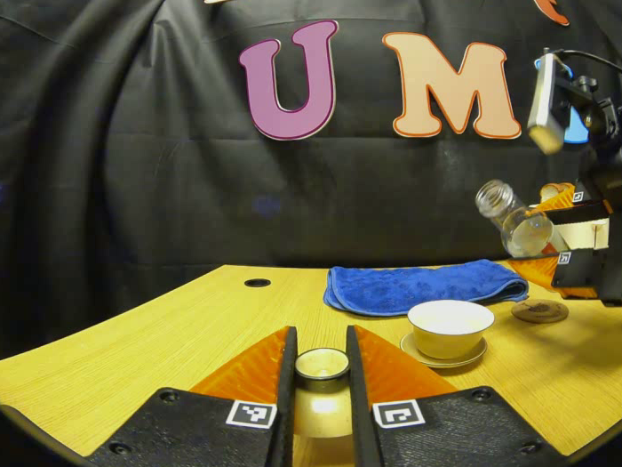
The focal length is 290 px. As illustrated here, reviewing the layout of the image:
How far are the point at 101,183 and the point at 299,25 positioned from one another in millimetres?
644

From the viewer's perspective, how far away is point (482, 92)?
50.4 centimetres

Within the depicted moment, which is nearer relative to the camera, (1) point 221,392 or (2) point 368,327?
(1) point 221,392

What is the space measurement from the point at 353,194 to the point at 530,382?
54.6 centimetres

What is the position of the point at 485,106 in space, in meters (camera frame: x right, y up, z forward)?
(0.404, 0.325, 0.512)

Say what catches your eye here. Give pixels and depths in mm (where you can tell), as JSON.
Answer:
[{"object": "folded blue cloth", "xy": [420, 286], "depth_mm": 413}, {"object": "round dark coaster", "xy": [539, 311], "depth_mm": 287}, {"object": "clear water bottle", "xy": [516, 221]}, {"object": "table", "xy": [154, 342], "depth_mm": 273}, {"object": "teacup lid", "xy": [322, 366], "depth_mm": 112}, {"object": "white teacup", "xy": [450, 326], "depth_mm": 226}]

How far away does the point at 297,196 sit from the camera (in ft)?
2.184

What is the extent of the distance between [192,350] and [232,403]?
0.792ft

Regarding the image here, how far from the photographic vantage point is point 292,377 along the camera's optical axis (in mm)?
104

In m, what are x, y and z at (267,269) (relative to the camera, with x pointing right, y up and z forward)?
(-0.107, -0.099, 0.690)

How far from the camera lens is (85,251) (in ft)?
1.630

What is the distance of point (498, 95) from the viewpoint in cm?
50.0

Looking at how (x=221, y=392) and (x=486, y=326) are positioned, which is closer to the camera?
(x=221, y=392)

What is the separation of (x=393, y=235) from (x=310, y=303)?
11.94 inches

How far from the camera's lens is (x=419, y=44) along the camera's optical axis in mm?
495

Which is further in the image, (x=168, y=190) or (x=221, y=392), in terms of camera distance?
(x=168, y=190)

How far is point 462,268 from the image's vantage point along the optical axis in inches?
19.64

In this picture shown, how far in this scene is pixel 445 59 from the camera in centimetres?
49.7
